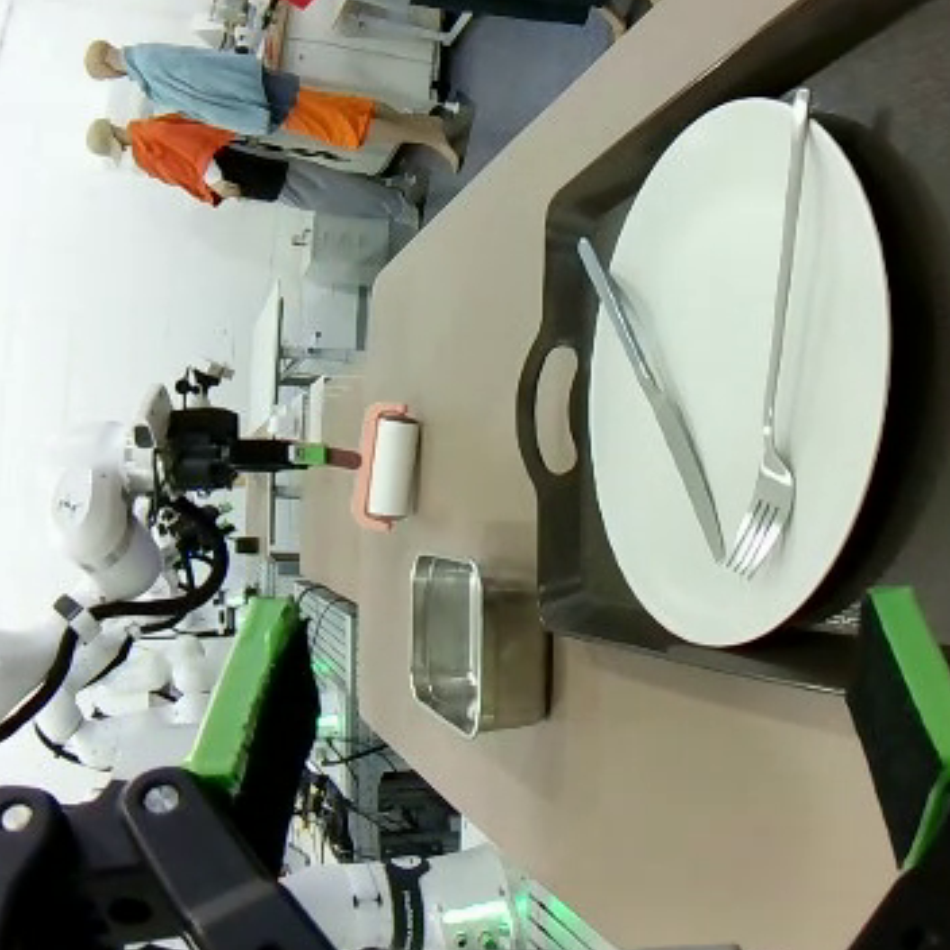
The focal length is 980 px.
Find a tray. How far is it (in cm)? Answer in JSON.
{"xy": [886, 49], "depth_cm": 40.0}
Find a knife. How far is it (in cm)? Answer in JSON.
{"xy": [676, 435], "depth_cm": 50.3}
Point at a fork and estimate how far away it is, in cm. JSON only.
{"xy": [773, 500], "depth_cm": 42.4}
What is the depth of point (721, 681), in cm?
47.6
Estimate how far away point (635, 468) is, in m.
0.540
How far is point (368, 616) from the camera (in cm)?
118.7
